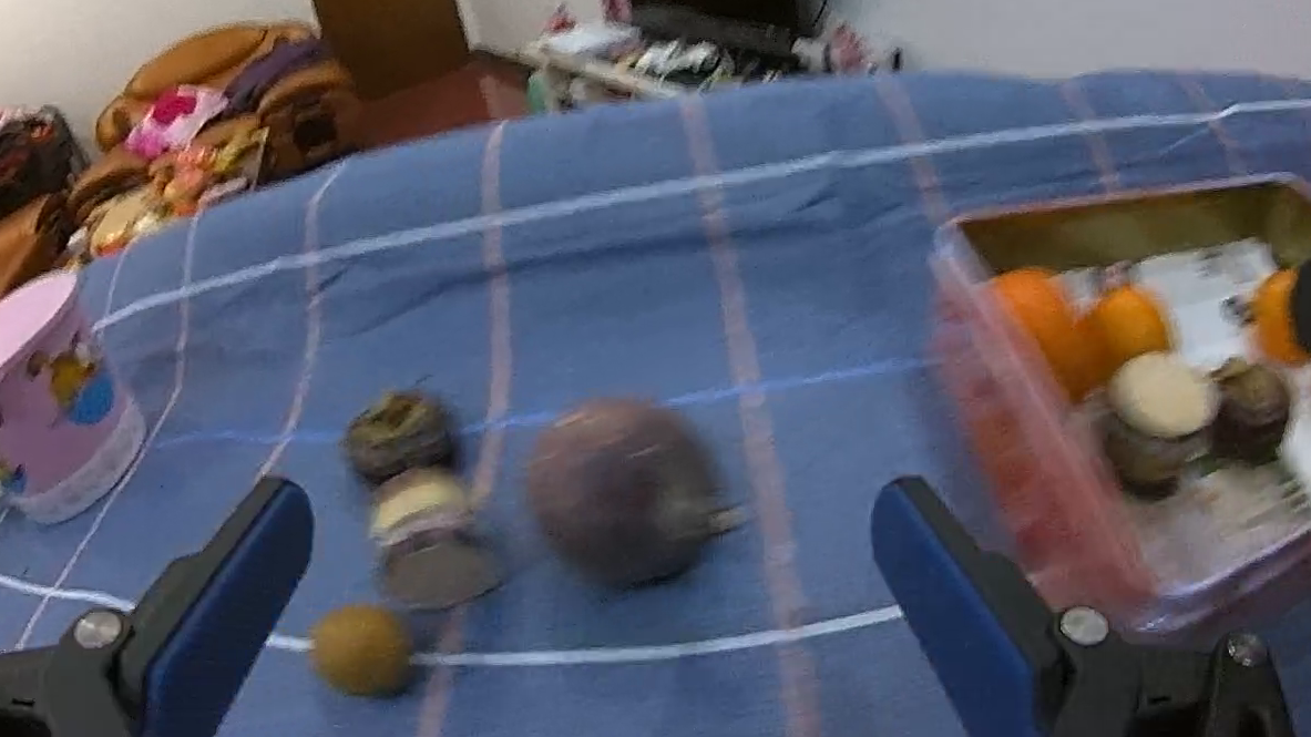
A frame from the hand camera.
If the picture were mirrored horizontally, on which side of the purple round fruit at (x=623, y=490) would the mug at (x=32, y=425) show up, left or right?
right

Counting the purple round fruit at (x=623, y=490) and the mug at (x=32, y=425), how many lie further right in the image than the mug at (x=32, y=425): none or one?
one

